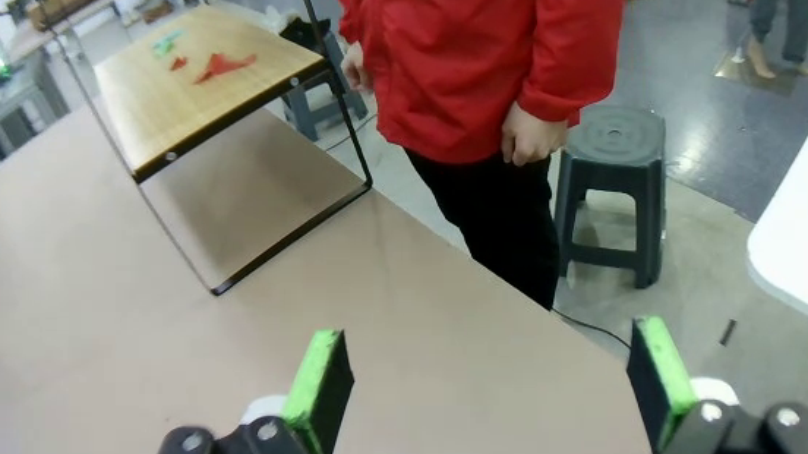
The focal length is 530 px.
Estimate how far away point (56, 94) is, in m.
2.06
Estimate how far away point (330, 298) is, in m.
0.46
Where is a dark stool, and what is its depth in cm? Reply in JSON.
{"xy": [615, 153], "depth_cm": 126.5}
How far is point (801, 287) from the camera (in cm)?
38.3
